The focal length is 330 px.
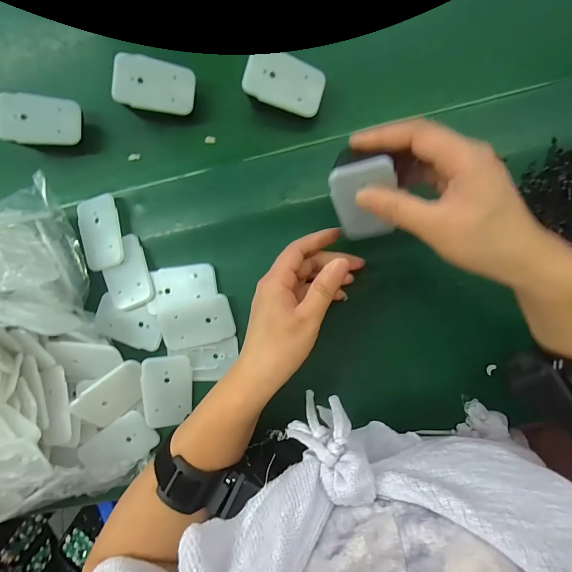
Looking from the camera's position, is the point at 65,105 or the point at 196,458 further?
the point at 65,105

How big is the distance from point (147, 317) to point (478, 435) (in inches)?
12.68

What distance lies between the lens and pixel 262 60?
0.281 meters

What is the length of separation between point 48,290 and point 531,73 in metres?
0.730

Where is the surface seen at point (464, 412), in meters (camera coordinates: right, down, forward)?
(0.165, 0.118, 0.307)

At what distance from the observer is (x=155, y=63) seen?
0.291 metres

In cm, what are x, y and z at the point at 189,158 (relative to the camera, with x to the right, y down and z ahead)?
(-9.6, -12.8, 33.1)

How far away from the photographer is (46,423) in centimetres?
29.8

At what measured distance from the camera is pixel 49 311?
27.6cm

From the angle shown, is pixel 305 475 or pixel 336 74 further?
pixel 336 74

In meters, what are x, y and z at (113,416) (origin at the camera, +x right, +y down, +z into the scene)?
(-0.164, 0.124, 0.315)

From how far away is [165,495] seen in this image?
9.71 inches

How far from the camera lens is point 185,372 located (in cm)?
31.9

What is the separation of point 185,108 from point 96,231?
0.464 feet

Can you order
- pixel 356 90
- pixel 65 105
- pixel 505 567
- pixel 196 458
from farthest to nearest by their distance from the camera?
1. pixel 356 90
2. pixel 65 105
3. pixel 196 458
4. pixel 505 567

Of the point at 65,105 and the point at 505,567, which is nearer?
the point at 505,567

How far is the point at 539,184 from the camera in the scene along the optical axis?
29.2 cm

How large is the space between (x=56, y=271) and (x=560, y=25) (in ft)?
2.442

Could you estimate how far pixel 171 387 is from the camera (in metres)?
0.315

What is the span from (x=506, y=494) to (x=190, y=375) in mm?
256

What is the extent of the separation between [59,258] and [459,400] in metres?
0.382

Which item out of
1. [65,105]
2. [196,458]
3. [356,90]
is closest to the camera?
[196,458]

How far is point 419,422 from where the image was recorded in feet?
1.016
